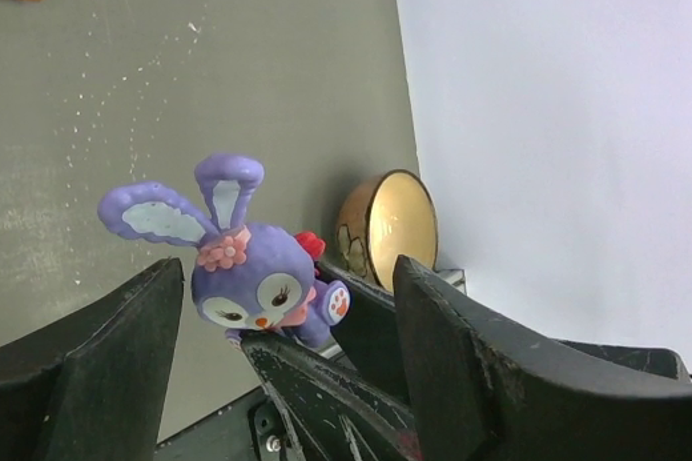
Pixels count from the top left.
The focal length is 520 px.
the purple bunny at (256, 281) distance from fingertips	0.5 inches
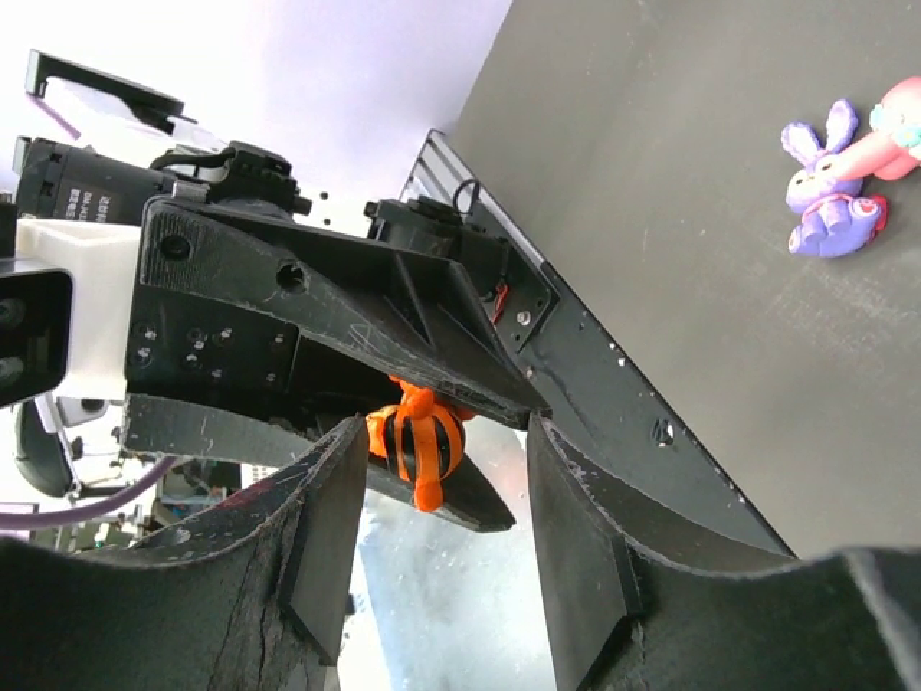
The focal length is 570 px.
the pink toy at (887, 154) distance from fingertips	10.5 inches
